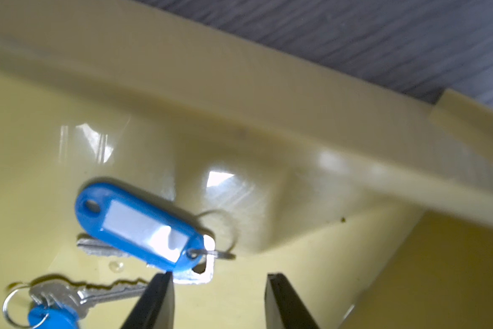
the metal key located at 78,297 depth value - 4.8 inches
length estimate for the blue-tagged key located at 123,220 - 2.0 inches
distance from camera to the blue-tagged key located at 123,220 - 4.0 inches
